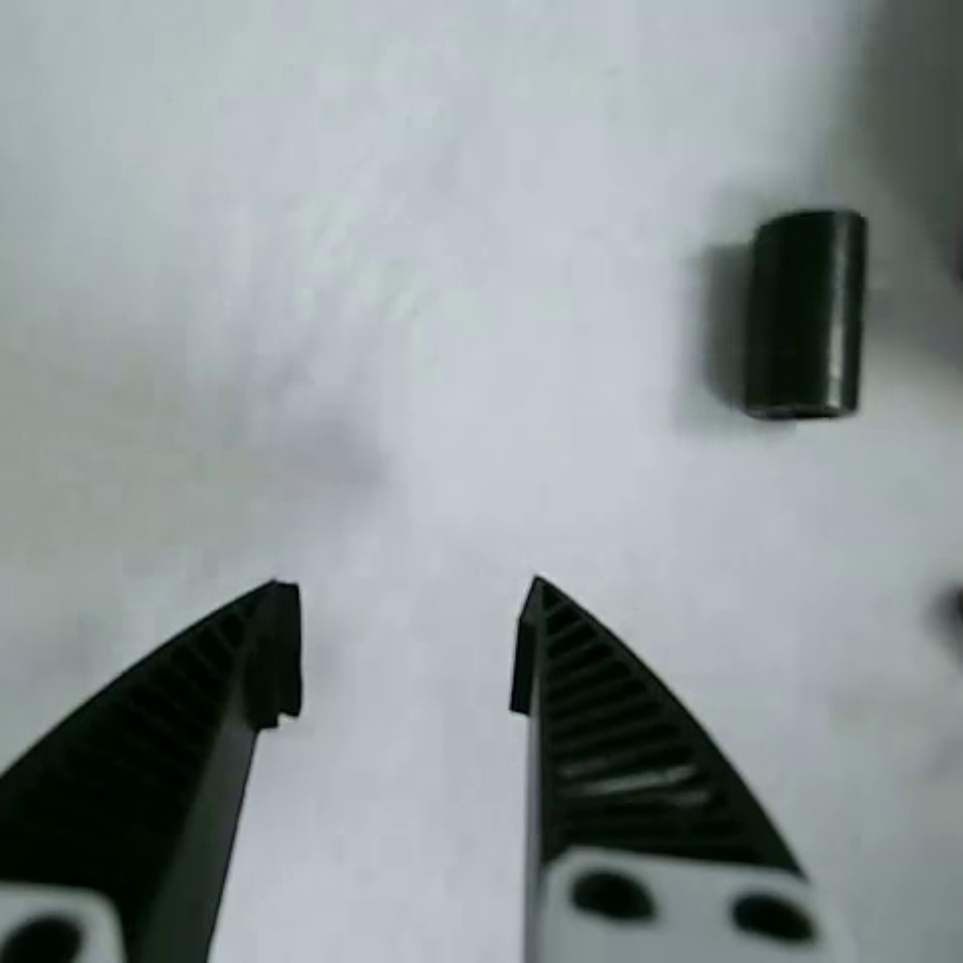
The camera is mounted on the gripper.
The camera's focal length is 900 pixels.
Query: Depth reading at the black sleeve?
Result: 6.3 in
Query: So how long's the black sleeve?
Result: 1.5 in
